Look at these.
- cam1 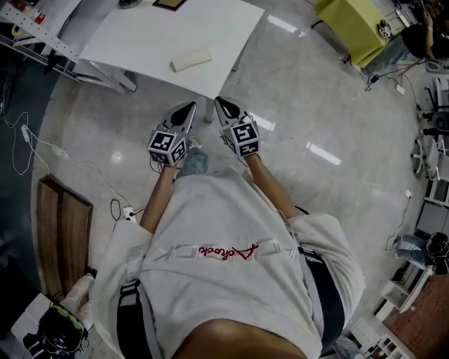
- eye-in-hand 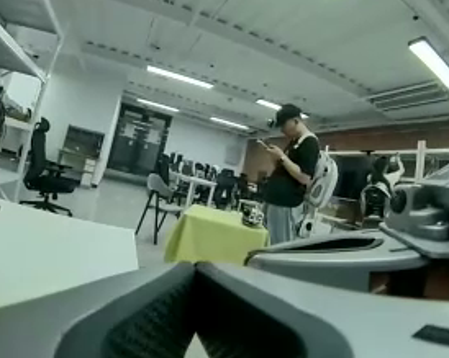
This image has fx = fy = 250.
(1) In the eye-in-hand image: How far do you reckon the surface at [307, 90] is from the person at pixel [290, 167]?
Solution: Roughly 3.18 m.
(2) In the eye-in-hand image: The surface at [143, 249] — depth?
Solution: Maybe 2.63 m.
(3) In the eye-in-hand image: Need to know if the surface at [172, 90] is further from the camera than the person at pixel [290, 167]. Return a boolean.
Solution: true
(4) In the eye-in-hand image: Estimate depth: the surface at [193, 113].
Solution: Depth: 4.45 m.
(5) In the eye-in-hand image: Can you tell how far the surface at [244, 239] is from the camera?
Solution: Estimated at 1.75 m.
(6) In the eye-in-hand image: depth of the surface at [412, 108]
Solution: 3.83 m.
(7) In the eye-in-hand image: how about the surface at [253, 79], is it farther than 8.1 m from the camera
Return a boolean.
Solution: false
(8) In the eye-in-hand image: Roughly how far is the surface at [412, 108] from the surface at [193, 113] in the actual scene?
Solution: Close to 3.97 m.
